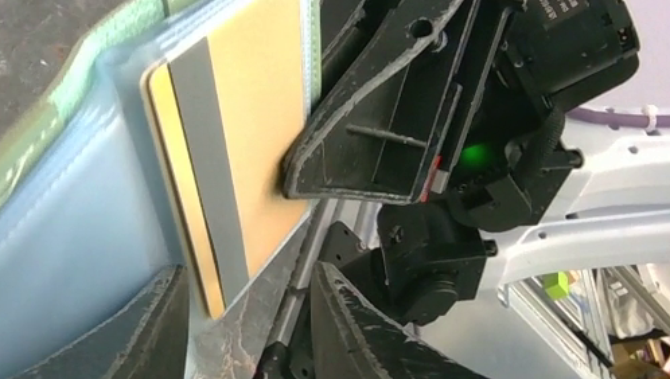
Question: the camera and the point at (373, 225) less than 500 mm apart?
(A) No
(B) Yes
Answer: A

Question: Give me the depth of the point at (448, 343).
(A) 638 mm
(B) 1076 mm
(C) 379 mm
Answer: A

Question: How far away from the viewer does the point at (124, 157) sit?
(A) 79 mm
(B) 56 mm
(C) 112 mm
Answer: C

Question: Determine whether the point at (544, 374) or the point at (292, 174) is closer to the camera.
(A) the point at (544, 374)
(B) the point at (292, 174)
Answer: B

